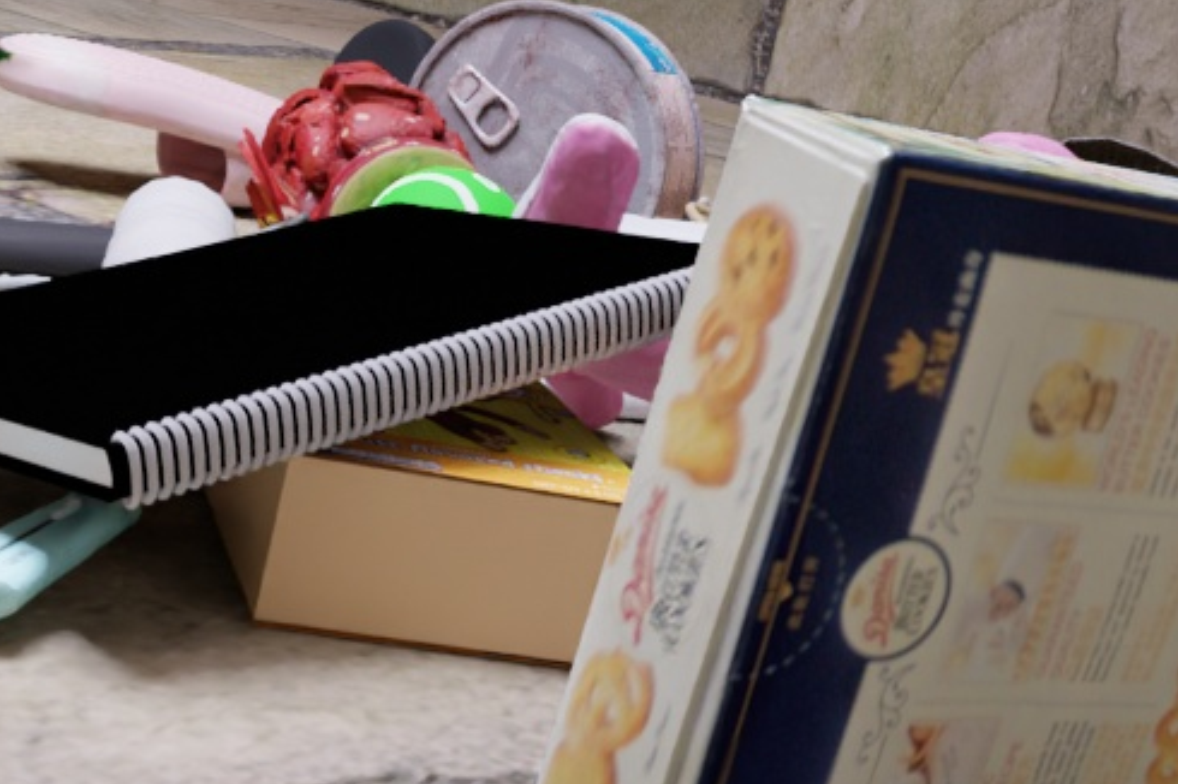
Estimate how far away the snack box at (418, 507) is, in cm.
54.7
